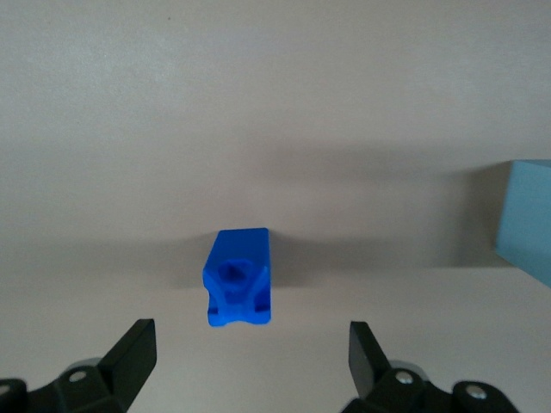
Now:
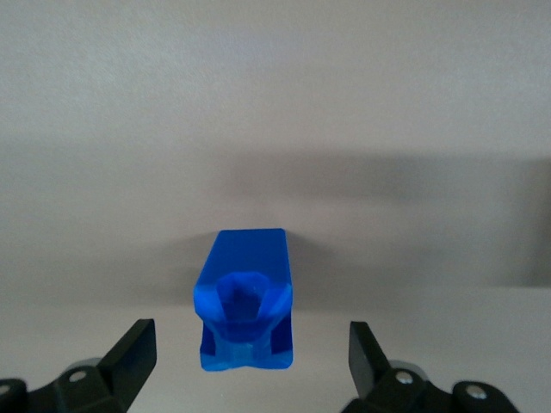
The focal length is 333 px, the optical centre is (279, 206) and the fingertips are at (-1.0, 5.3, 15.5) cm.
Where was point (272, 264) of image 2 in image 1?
[257, 254]
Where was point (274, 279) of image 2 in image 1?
[257, 263]
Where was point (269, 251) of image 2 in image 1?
[256, 245]
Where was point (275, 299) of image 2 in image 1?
[257, 276]
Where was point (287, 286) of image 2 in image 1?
[265, 268]
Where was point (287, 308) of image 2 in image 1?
[265, 282]
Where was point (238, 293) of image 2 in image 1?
[232, 273]
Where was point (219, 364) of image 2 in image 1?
[221, 320]
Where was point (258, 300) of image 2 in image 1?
[246, 278]
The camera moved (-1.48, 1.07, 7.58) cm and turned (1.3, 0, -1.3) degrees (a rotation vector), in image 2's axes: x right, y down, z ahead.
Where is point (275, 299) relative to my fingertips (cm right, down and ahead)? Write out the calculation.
In image 1: (257, 276)
Lens distortion: small
Corrected for the turn = (257, 276) rotated by (-1.3, 0, 1.3) degrees = (255, 283)
Parallax in x = 255 - 275 = -20 px
Pixels from centre = 255 - 279 = -24 px
Depth = (focal length * move right - pixels from centre * move ahead) / parallax = (333 * (-1.48) - (-24) * 7.58) / (-20) = (-492.84 - (-181.92)) / (-20) = -310.92 / (-20) = 15.5 cm
Right of the camera = (x - centre x) * depth / focal length = (275 - 279) * 15.5 / 333 = -0.2 cm
Down from the camera = (y - centre y) * depth / focal length = (299 - 206) * 15.5 / 333 = 4.3 cm
From the fingertips = (right, down, depth) - fingertips = (-0.2, 4.3, 15.5) - (-1.0, 5.3, 15.5) = (0.8, -1.0, 0.0) cm
Between the fingers? yes
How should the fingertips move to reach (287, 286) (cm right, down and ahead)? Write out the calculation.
In image 1: (265, 268)
Lens distortion: small
Corrected for the turn = (265, 268) rotated by (-1.3, 0, 1.3) degrees = (263, 276)
Parallax in x = 263 - 287 = -24 px
Pixels from centre = 263 - 279 = -16 px
Depth = (focal length * move right - pixels from centre * move ahead) / parallax = (333 * (-1.48) - (-16) * 7.58) / (-24) = (-492.84 - (-121.28)) / (-24) = -371.56 / (-24) = 15.5 cm
Right of the camera = (x - centre x) * depth / focal length = (287 - 279) * 15.5 / 333 = 0.4 cm
Down from the camera = (y - centre y) * depth / focal length = (286 - 206) * 15.5 / 333 = 3.7 cm
From the fingertips = (right, down, depth) - fingertips = (0.4, 3.7, 15.5) - (-1.0, 5.3, 15.5) = (1.4, -1.6, 0.0) cm
Between the fingers? maybe
